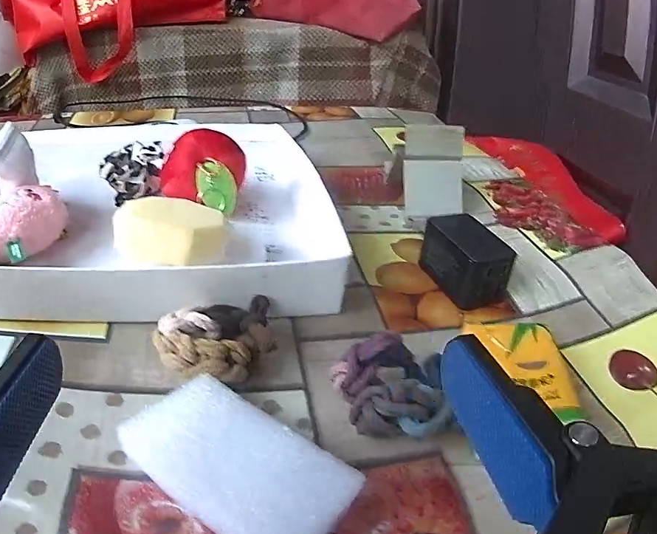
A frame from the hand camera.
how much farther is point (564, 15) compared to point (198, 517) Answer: around 491 millimeters
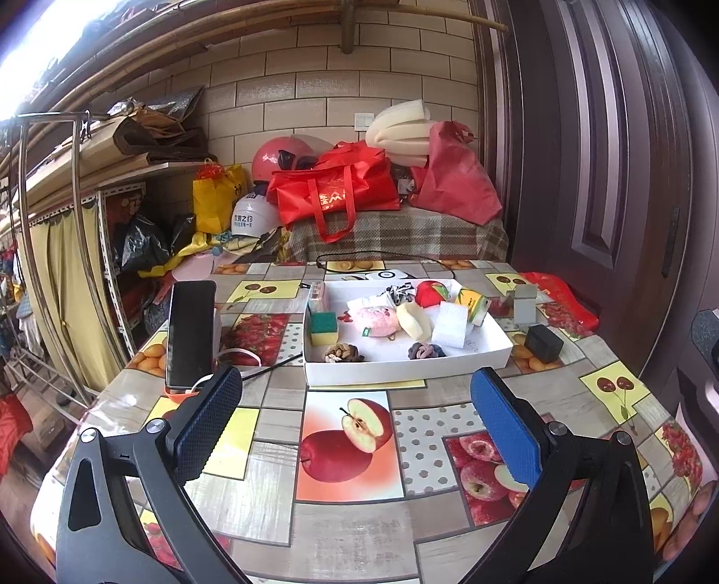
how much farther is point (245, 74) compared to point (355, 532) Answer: around 683 millimeters
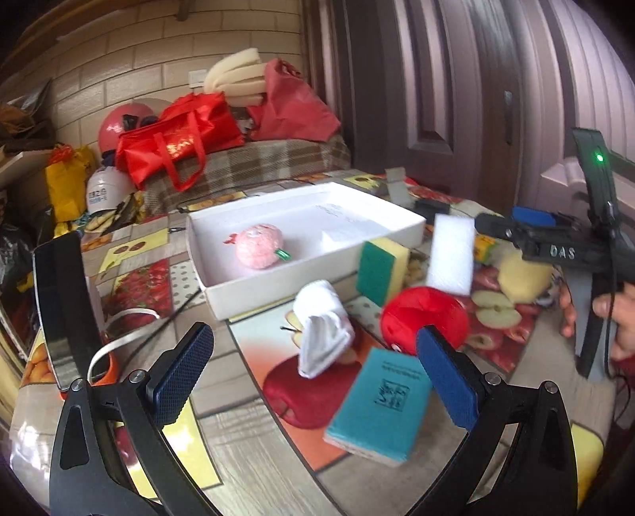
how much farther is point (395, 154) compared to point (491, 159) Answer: around 434 millimeters
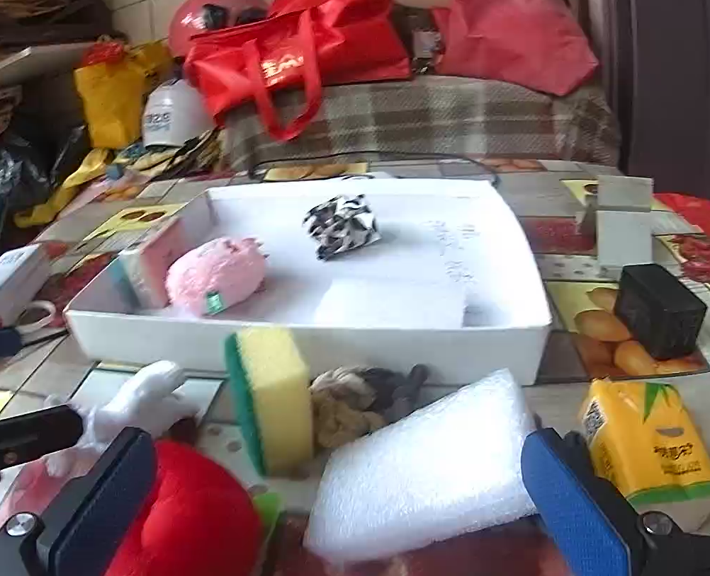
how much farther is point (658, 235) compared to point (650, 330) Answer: around 138 millimeters
